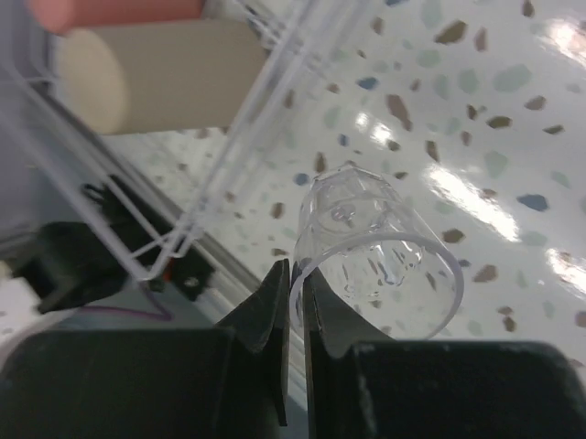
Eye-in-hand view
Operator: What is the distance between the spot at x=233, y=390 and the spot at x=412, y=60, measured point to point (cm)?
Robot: 27 cm
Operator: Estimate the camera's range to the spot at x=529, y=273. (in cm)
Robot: 27 cm
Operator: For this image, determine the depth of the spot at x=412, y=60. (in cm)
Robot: 26 cm
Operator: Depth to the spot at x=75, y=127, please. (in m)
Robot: 0.49 m
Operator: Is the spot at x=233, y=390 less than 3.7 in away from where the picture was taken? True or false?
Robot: True
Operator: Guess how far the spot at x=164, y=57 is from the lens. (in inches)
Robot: 9 in
